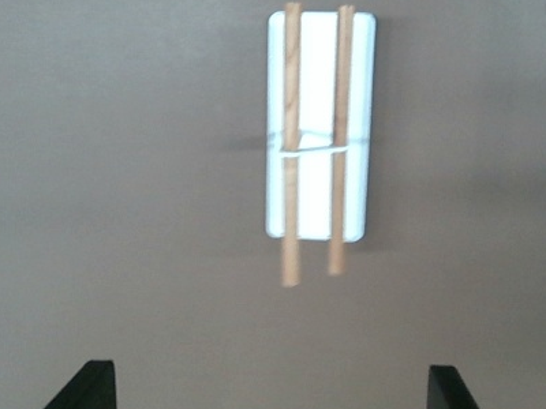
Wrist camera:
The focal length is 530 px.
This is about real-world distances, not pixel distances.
line length the spot at (407, 349) to the spot at (230, 214)	10.4 in.
the spot at (230, 214) z distance from camera	23.8 in.
sensor-to-spot at (407, 349) distance	24.5 in.
the spot at (456, 29) camera distance	20.3 in.
depth reading for the spot at (10, 126)	24.0 in.
the spot at (219, 142) camera distance	23.0 in.
sensor-to-spot at (18, 232) distance	25.5 in.
